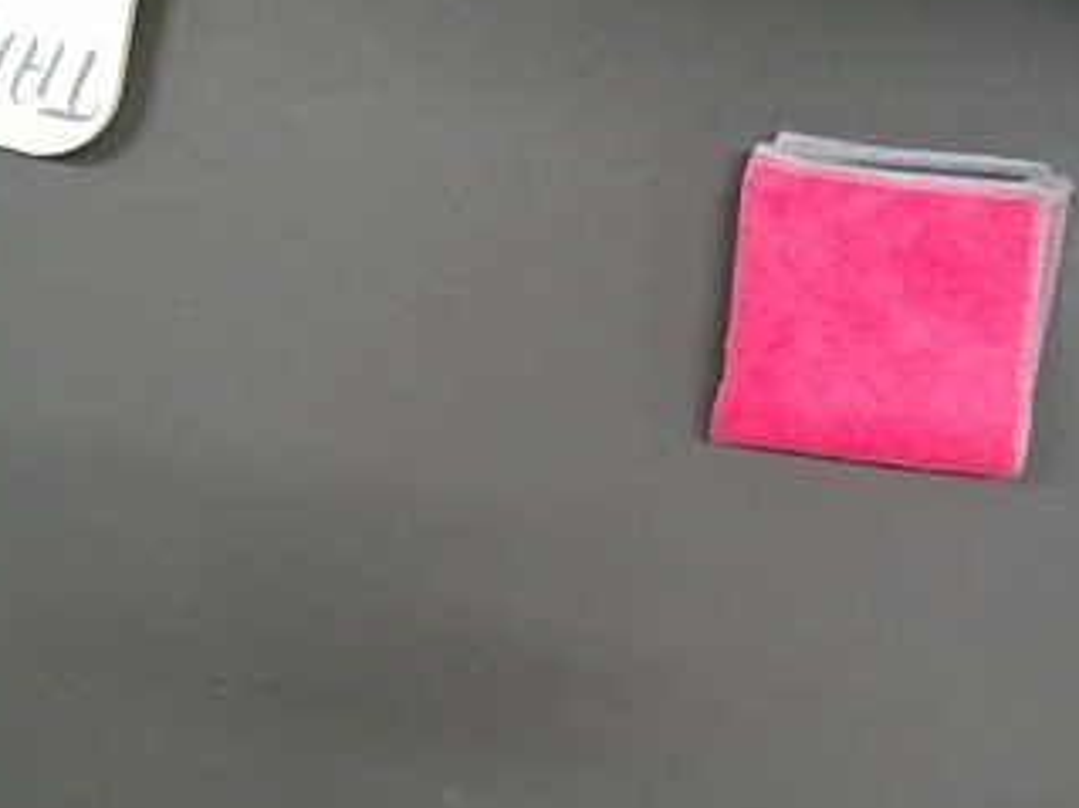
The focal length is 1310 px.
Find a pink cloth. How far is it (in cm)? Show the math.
Position in the image: (894, 272)
Edges: (870, 462), (911, 154)
Apparent span = sqrt((911 - 870)^2 + (462 - 154)^2) = 311 px
Physical span ≈ 12.0 cm
Distance from the camera = focal length * physical span / apparent span = 1310 * 12.0 / 311 = 50.5 cm
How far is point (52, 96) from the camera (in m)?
0.543
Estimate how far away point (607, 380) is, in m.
0.535
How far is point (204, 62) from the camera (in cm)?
53.6
